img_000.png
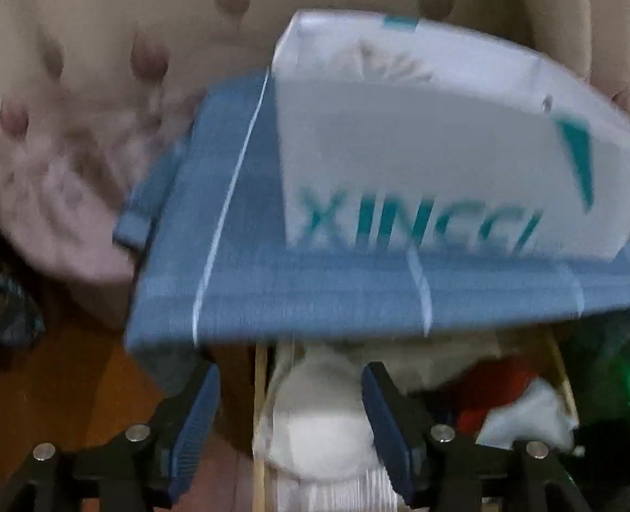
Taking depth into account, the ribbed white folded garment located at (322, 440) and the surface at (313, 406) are 33 mm apart.
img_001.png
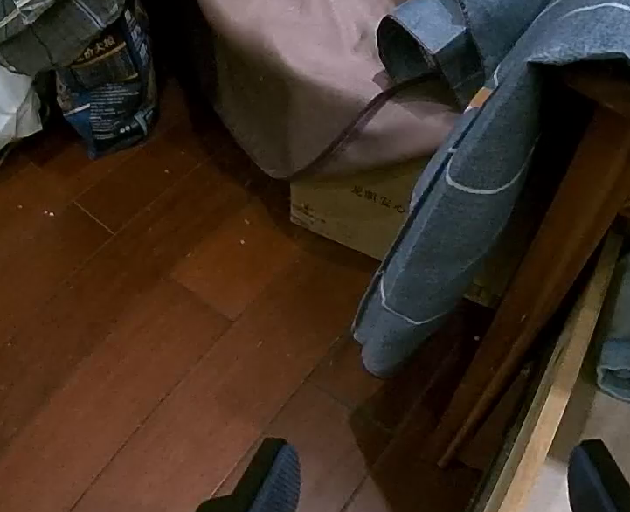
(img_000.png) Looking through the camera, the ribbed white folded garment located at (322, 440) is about 269 mm away.
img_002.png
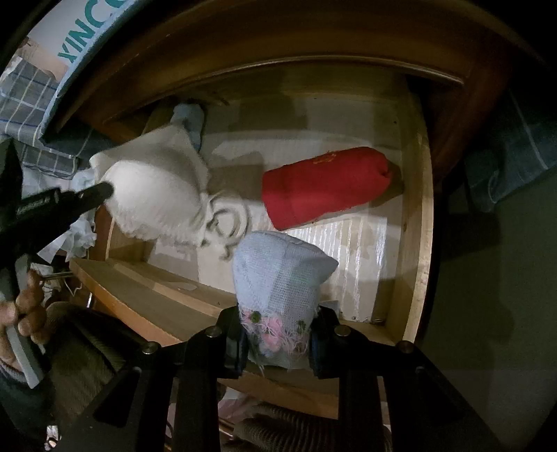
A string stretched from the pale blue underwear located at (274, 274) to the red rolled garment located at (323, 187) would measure 119 mm.
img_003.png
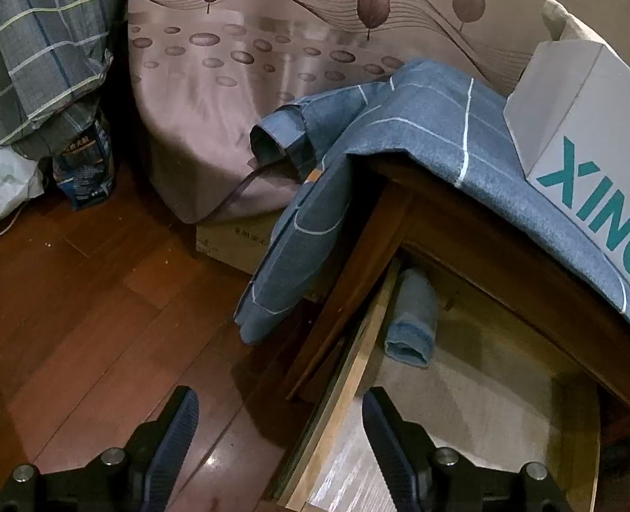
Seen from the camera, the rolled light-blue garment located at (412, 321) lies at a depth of 319 mm.
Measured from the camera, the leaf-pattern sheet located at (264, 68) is 478 mm away.
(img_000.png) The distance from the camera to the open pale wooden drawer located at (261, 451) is 257 mm.
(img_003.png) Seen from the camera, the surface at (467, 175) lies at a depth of 140 mm.
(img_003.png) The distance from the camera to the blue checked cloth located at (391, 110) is 184 mm.
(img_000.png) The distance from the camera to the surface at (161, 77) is 435 mm.
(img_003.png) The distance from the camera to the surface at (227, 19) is 431 mm.
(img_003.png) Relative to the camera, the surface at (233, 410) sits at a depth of 493 mm.
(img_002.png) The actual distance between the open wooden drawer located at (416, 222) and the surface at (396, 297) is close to 71 mm.
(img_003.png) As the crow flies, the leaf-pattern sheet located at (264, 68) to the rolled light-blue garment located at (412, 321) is 446 mm.
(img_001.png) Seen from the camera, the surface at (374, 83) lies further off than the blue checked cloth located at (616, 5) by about 373 mm.
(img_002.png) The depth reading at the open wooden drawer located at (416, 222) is 152 mm.
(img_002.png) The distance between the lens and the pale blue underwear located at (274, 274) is 95 mm.
